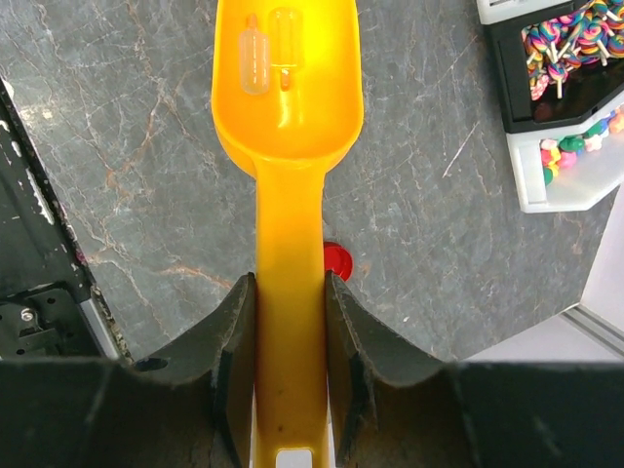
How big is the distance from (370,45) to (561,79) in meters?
0.210

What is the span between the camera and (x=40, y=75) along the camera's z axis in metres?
0.273

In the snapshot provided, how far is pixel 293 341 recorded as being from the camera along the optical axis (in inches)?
4.99

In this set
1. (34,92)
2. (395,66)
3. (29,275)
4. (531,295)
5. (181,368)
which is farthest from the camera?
(531,295)

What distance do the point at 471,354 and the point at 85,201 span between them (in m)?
0.609

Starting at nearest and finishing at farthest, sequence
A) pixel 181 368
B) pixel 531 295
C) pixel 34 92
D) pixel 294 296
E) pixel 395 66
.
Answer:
pixel 181 368 → pixel 294 296 → pixel 34 92 → pixel 395 66 → pixel 531 295

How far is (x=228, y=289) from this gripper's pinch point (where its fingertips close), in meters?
0.284

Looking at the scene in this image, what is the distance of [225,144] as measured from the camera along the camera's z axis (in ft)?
0.506

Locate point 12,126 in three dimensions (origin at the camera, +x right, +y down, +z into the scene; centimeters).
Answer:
(-20.7, -7.4, 28.1)

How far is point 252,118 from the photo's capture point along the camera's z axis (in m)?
0.166

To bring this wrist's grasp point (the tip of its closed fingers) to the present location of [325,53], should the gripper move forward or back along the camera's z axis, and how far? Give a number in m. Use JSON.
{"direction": "forward", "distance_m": 0.032}

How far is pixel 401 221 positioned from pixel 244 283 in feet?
1.201

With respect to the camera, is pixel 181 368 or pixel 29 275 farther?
pixel 29 275

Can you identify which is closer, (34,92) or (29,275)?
(34,92)

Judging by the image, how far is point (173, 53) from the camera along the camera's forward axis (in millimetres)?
301

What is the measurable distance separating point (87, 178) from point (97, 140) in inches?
1.23

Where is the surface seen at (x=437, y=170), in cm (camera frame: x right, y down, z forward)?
(13.6, -6.9, 46.4)

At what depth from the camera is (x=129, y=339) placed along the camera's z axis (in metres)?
0.398

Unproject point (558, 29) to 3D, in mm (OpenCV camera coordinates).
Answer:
(229, -190, 398)

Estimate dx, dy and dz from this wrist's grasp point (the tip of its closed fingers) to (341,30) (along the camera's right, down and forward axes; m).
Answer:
(0.019, -0.104, 0.031)

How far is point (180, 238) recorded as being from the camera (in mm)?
371

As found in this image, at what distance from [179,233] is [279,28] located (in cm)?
23.0

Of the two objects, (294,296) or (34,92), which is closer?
(294,296)

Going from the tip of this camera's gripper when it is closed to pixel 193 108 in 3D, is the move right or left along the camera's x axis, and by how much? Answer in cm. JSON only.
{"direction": "left", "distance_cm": 8.6}

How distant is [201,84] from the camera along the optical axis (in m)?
0.319

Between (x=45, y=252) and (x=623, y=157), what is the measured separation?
60.5cm

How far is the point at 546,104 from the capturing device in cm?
44.0
